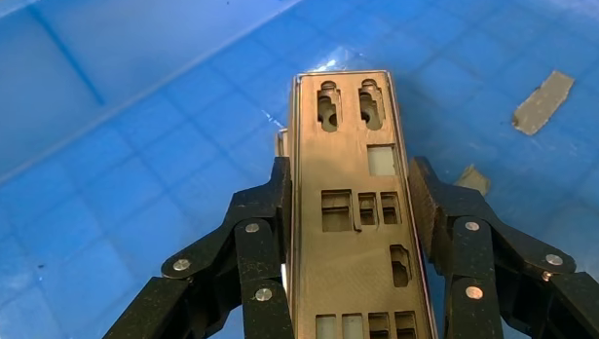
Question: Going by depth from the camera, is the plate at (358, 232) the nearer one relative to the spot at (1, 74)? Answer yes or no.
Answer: Yes

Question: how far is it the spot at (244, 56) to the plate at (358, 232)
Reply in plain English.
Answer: About 0.155 m apart.

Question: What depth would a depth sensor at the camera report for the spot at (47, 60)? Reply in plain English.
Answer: It's 0.215 m away.

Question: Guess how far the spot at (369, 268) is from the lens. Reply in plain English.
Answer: Roughly 0.143 m.

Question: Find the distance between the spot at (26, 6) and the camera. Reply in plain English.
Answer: That's 0.195 m.

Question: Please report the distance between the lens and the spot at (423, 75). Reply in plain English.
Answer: It's roughly 0.230 m from the lens.

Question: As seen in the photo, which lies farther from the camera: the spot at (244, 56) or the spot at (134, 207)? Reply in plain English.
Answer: My answer is the spot at (244, 56).

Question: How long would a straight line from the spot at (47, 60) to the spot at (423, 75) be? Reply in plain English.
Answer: Roughly 0.194 m.

